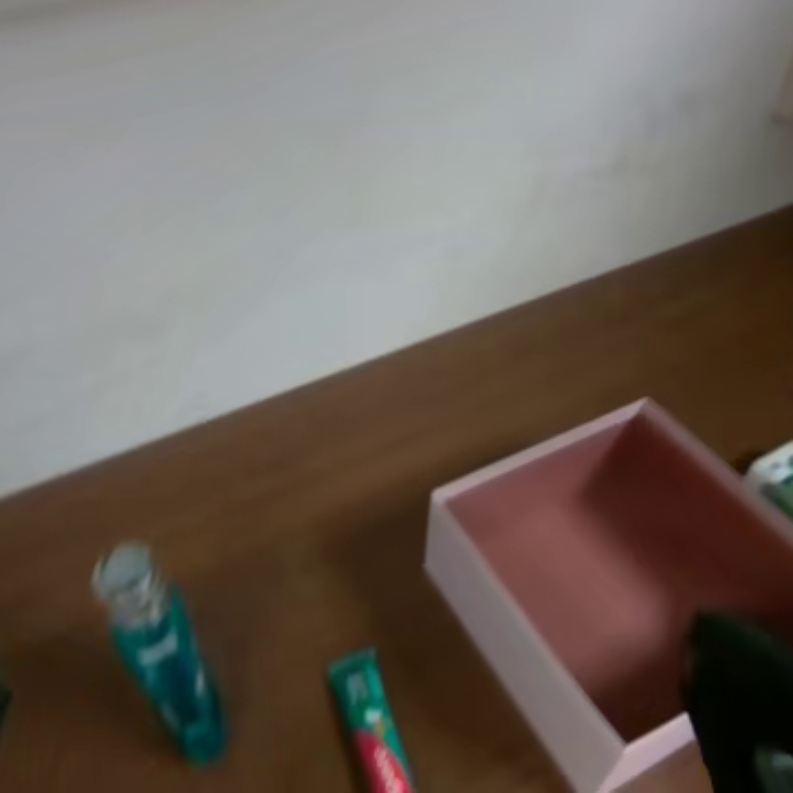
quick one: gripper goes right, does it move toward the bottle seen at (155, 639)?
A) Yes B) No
B
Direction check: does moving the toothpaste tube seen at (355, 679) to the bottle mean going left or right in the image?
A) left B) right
A
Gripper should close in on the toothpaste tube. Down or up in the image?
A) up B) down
B
